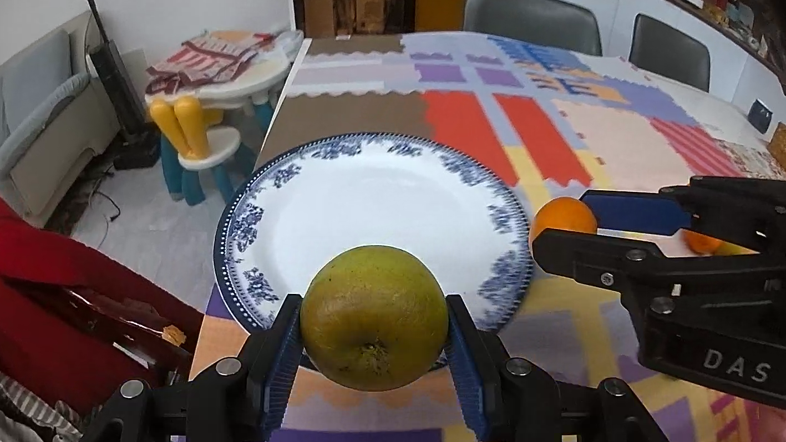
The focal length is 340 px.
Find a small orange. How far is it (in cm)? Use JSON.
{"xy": [566, 212], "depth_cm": 12.9}
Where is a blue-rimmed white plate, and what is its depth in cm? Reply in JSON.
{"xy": [331, 195], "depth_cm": 26.0}
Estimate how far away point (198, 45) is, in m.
1.172
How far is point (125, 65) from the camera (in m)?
1.341
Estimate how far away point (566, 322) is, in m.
0.184
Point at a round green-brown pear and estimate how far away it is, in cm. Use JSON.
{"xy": [375, 310], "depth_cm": 9.2}
